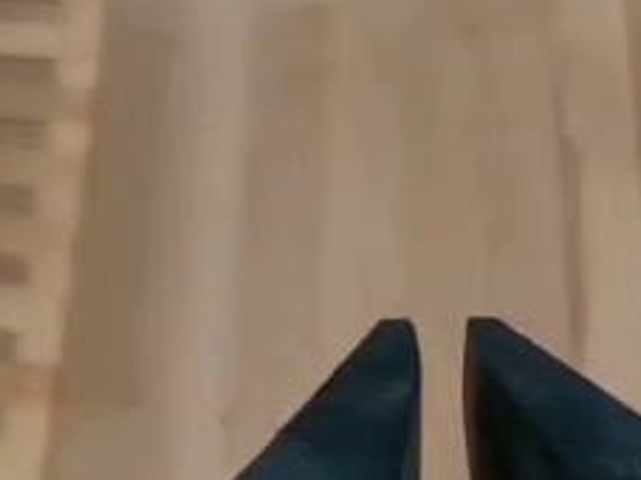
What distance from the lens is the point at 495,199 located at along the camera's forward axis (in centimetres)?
52.9

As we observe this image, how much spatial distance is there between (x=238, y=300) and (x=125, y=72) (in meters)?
0.155

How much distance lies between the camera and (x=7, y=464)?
316 mm

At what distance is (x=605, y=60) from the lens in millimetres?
559

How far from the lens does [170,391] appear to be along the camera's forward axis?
49.0 centimetres

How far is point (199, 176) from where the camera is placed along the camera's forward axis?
52.6 centimetres

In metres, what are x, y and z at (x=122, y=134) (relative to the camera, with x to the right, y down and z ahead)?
(-0.113, -0.062, 0.532)

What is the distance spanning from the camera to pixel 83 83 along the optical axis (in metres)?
0.359

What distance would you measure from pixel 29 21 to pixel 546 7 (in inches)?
13.18

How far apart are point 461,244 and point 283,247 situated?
10.1 cm

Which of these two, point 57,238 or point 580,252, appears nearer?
point 57,238

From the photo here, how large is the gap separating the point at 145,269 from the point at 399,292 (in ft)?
0.461

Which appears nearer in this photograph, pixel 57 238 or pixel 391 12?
pixel 57 238

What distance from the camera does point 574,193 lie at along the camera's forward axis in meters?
0.532

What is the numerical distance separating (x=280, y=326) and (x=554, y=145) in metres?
0.195

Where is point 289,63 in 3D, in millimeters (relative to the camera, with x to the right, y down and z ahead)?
(-18, -107, 550)

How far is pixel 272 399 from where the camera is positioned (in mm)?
491

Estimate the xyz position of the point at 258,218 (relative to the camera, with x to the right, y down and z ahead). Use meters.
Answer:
(-0.034, -0.012, 0.521)

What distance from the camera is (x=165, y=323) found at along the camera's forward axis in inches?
19.71

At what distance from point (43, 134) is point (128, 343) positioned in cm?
17.4
